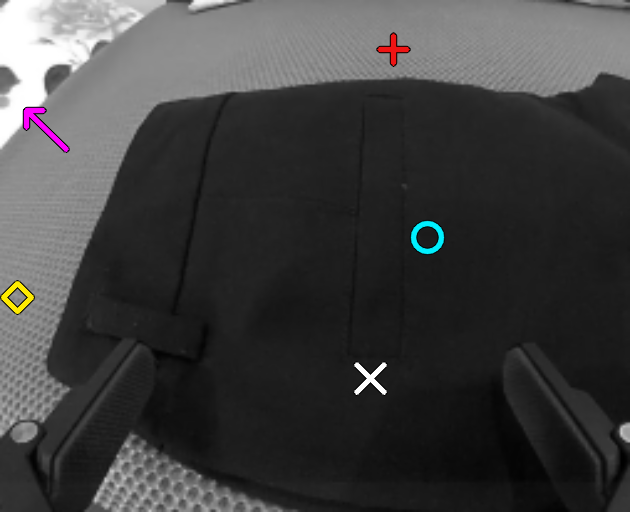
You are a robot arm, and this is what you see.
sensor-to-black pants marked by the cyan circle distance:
5 inches
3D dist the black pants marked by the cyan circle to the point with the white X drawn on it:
2 inches
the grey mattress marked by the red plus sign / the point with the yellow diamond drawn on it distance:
13 inches
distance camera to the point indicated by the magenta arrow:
14 inches
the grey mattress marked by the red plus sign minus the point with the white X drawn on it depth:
7 inches
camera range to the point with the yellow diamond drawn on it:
8 inches
